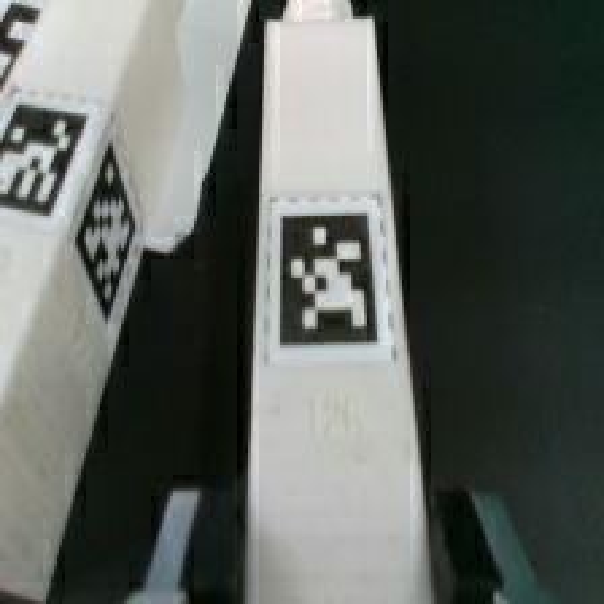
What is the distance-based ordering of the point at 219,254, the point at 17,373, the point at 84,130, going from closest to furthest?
the point at 17,373 → the point at 84,130 → the point at 219,254

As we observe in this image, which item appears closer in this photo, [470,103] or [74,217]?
[74,217]

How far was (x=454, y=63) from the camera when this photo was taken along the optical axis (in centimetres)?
16.1

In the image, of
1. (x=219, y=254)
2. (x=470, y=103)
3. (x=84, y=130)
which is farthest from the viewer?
(x=470, y=103)

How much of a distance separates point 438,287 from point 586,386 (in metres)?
0.04

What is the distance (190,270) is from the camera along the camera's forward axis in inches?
5.07

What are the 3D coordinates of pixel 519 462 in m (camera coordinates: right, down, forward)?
(0.053, 0.023, 0.106)

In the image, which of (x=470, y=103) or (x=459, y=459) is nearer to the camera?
(x=459, y=459)

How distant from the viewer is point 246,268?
129 millimetres

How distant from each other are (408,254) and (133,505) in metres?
0.09

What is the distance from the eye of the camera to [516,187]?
5.45 inches

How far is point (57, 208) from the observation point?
9.8 cm

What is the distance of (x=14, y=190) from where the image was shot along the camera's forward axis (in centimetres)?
10.0

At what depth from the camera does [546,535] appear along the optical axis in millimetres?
100

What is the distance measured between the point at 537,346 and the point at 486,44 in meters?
0.08

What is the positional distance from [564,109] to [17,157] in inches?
6.65

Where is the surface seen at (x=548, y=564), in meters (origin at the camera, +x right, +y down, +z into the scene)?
(0.055, 0.034, 0.098)

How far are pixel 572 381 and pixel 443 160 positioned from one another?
54mm

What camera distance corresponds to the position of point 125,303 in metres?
0.12

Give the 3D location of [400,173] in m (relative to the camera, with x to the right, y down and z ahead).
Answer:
(0.031, -0.023, 0.141)

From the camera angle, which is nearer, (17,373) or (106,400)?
(17,373)

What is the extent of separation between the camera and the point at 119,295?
11.9 cm
